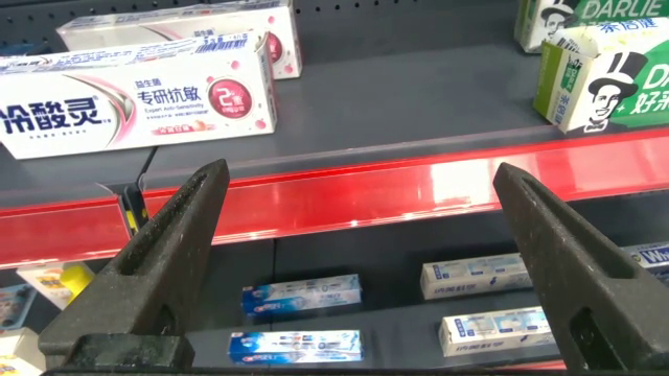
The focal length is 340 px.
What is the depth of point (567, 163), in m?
0.222
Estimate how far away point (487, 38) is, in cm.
34.8
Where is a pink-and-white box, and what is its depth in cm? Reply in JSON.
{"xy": [205, 20], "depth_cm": 27.3}
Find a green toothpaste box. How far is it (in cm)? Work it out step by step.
Pixel: (602, 90)
Edges: (601, 24), (601, 134)
Size in pixels = 134 - 24 = 110 px
Physical size ~ 6.6 cm
Distance = focal length * physical size / size in pixels = 340 * 6.6 / 110 = 20.4 cm
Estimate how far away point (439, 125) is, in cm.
23.5
